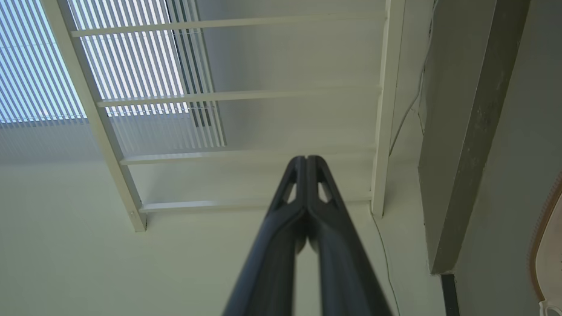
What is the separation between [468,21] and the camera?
606 mm

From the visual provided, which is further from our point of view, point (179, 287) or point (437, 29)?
point (179, 287)

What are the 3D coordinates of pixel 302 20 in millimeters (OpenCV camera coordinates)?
(60, -375, 788)

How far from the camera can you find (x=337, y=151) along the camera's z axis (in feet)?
3.494

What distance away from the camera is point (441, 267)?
99.9cm

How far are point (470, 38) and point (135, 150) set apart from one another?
1052 millimetres

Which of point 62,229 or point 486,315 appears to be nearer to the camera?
point 486,315

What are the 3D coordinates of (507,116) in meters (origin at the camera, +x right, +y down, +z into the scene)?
(0.500, -0.090, 0.619)

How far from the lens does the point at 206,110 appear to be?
96.5 cm

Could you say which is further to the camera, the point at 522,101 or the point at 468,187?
the point at 468,187

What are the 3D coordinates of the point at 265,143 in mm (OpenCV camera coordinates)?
(-55, -52, 1058)

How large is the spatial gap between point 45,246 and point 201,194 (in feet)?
1.901

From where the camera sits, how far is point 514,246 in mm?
646

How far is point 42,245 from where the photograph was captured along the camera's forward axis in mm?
1085

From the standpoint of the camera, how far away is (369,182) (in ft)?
3.409

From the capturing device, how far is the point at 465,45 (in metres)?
0.630

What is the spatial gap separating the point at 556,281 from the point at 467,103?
41.8 centimetres

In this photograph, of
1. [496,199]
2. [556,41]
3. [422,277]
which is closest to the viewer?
[556,41]

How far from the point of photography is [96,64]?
33.75 inches

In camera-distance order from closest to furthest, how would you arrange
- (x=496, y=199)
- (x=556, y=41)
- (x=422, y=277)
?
1. (x=556, y=41)
2. (x=496, y=199)
3. (x=422, y=277)

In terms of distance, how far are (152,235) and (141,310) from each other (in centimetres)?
23.8

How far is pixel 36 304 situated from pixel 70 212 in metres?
0.312

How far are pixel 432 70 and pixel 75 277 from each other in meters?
1.325
